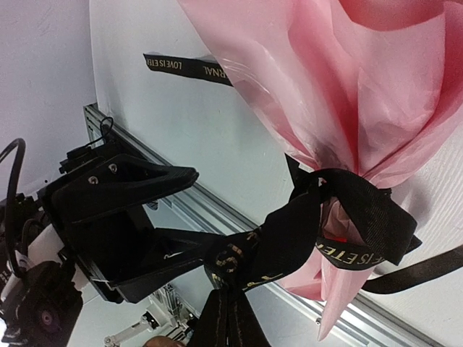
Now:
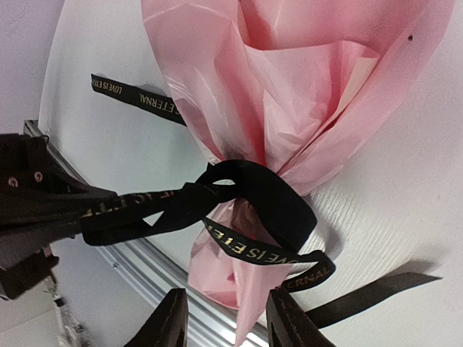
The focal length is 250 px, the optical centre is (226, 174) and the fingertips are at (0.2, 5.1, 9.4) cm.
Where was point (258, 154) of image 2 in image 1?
[350, 143]
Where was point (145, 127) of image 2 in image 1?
[214, 100]
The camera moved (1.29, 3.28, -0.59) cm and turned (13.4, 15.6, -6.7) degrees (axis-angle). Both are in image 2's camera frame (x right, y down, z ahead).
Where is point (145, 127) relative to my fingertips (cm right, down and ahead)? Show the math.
In image 1: (214, 100)
Lens distortion: small
With the camera's turn undone = (214, 100) rotated by (-13.4, -15.6, 6.7) degrees = (151, 154)
Parallax in y = 154 − 127 = 27 px
Pixels from centre = 154 − 174 = -20 px
Depth = (focal length × move down − pixels from centre × move ahead) ÷ parallax = (250 × 3.28 − (-20) × (-0.59)) ÷ 27 = (820 − 11.8) ÷ 27 = 808.2 ÷ 27 = 29.9 cm
Right of the camera ≈ -10.2 cm
Down from the camera ≈ -5.8 cm
From the fingertips = (right, down, depth) − fingertips = (-10.2, -5.8, 29.9) − (0.2, 5.1, 9.4) = (-10.4, -10.9, 20.5) cm
Between the fingers? no
